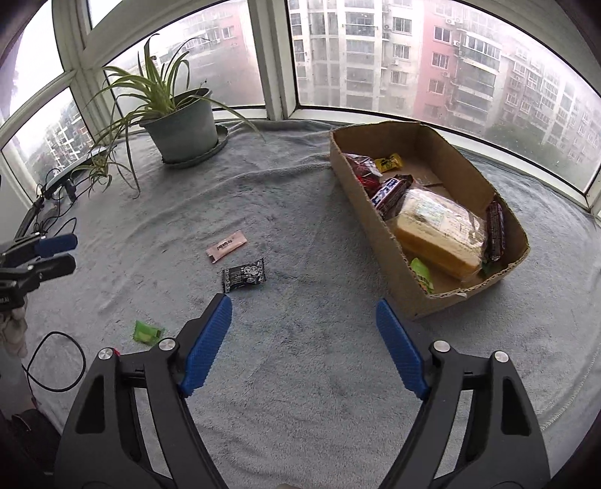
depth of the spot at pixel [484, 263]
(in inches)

Depth: 7.9 inches.

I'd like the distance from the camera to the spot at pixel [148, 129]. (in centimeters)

Roughly 30.6 centimeters from the viewpoint.

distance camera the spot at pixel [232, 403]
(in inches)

Looks like 6.2 inches.

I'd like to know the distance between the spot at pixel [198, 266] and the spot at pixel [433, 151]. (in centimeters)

approx 36.3 centimeters

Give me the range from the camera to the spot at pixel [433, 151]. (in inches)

Approximately 11.7 inches.

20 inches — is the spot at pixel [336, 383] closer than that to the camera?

yes

